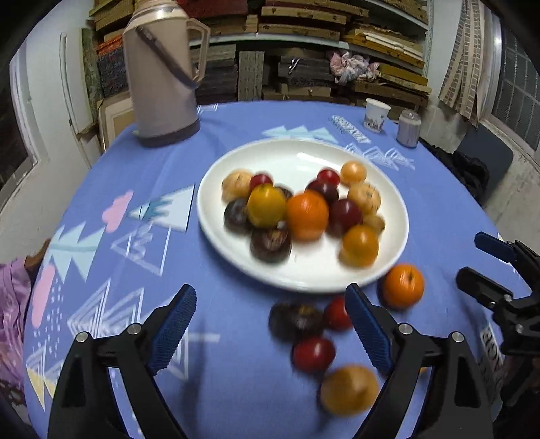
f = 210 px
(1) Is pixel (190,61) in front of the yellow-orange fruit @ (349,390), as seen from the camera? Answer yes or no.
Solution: No
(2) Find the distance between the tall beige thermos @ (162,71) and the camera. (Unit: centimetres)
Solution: 27.2 centimeters
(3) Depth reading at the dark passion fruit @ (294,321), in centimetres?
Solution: 13.9 centimeters
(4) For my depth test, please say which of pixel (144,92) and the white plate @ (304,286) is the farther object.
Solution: Pixel (144,92)
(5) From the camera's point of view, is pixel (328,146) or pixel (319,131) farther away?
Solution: Pixel (319,131)
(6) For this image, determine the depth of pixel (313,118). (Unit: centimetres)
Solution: 50.3 centimeters
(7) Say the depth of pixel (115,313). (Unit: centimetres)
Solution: 15.8 centimeters
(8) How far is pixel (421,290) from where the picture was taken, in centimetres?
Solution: 15.2 centimeters
